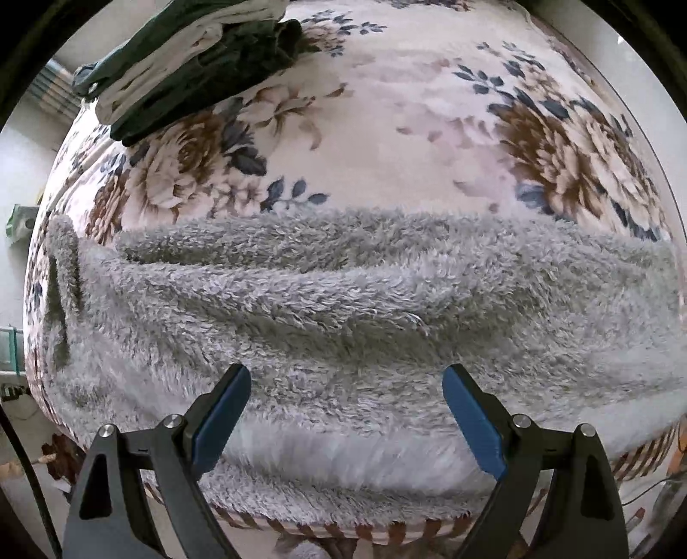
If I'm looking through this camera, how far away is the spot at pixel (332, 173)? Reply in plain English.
Maybe 211 millimetres.
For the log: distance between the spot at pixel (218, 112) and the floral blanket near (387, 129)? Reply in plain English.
About 224 millimetres.
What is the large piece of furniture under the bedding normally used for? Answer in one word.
Sleeping
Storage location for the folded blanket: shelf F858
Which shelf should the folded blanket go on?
The folded blanket should go on shelf F858.
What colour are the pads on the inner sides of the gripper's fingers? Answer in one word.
Blue
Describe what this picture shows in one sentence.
A gripper with two dark fingers is held over a bed with a fluffy grey blanket spread across a flower-patterned cover, with a stack of folded clothes at the far left.
